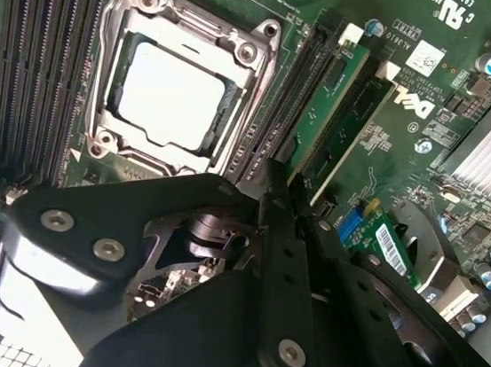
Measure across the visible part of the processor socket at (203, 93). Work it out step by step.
Actual span ~ 7.1 cm
Edges: (108, 68), (255, 107)
Span in pixels = sqrt((255 - 108)**2 + (107 - 68)**2) = 152 px
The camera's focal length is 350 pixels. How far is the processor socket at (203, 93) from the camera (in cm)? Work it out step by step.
Depth = focal length * actual span / span in pixels = 350 * 7.1 / 152 = 16.3 cm
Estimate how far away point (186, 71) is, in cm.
16.0
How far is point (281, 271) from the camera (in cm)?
8.6
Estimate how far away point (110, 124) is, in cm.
17.5
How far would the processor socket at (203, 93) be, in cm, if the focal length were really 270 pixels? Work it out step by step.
Depth = focal length * actual span / span in pixels = 270 * 7.1 / 152 = 12.6 cm
